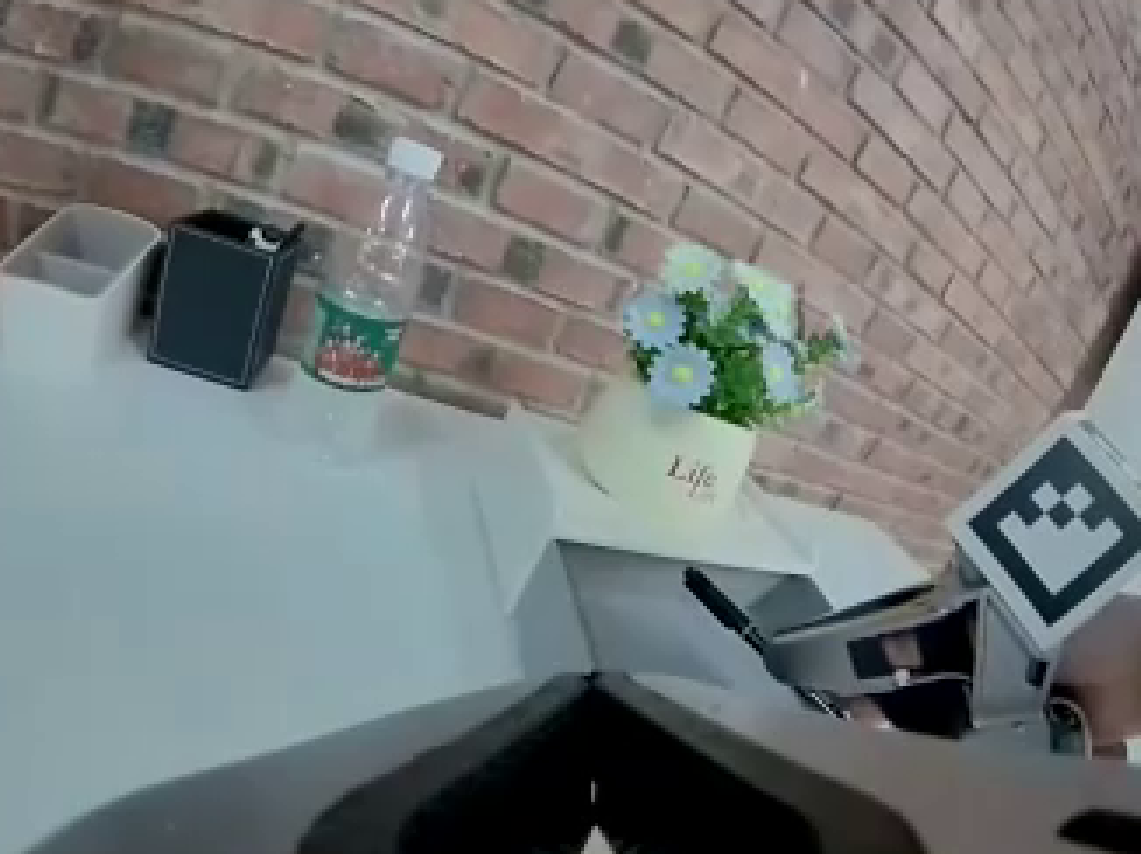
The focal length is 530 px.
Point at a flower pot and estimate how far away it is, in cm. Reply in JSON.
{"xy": [663, 460], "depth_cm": 34.2}
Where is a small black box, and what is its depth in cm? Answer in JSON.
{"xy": [229, 267], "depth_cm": 34.6}
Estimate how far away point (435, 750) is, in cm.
6.8
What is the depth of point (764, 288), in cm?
28.6
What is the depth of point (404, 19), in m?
0.381
